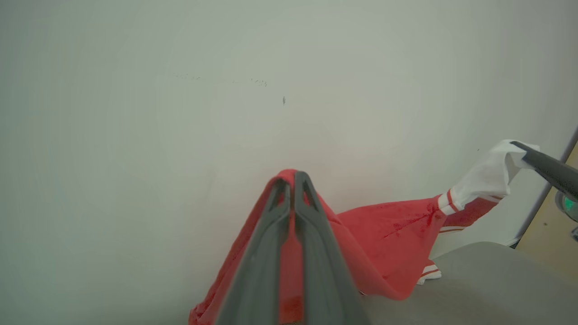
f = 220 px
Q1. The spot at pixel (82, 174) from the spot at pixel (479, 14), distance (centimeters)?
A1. approx 57.2 centimetres

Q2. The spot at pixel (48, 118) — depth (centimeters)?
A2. Its depth is about 16.7 centimetres.

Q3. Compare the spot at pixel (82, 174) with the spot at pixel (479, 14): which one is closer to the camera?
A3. The spot at pixel (82, 174) is closest.

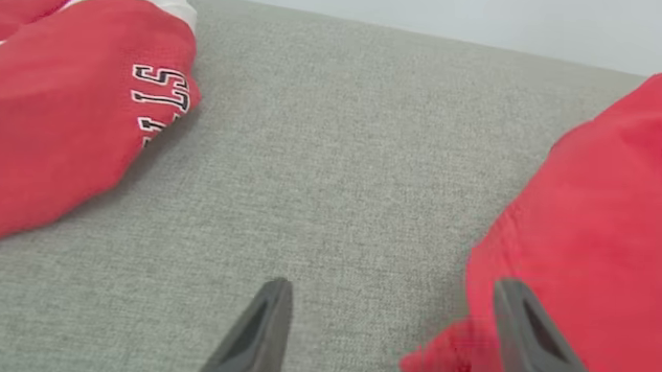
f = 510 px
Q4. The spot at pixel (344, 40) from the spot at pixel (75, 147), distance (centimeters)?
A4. approx 19.4 centimetres

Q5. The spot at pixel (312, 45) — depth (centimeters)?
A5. Its depth is about 31.1 centimetres.

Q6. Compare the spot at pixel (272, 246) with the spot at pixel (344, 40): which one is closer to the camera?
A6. The spot at pixel (272, 246) is closest.

